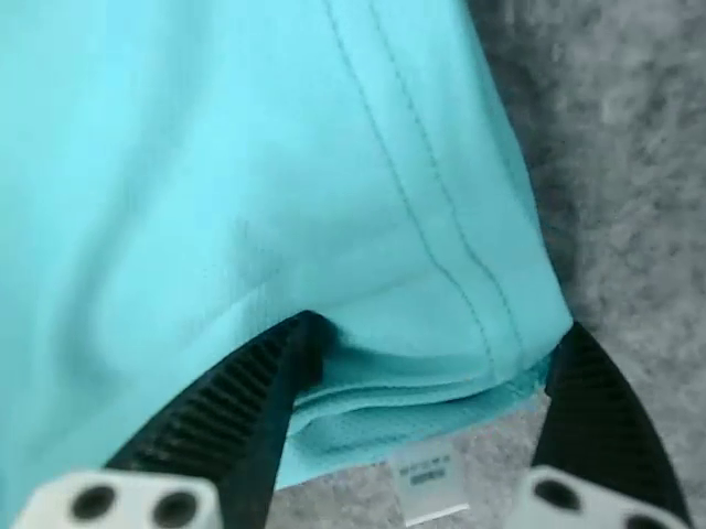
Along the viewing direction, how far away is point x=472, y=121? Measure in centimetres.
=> It's roughly 9.3 centimetres from the lens.
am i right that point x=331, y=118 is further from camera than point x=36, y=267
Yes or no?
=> no
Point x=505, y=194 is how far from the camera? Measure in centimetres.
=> Somewhere near 9.8 centimetres.
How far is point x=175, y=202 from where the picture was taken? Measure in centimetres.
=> It's 11.4 centimetres away.
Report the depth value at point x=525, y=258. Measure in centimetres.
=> Point x=525, y=258 sits about 10.2 centimetres away.
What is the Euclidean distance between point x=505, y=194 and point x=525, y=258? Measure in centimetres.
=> I get 1.4 centimetres.
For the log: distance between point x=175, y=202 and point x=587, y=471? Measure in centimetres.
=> ~9.6 centimetres
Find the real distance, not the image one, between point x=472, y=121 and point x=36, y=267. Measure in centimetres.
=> It comes to 11.0 centimetres.
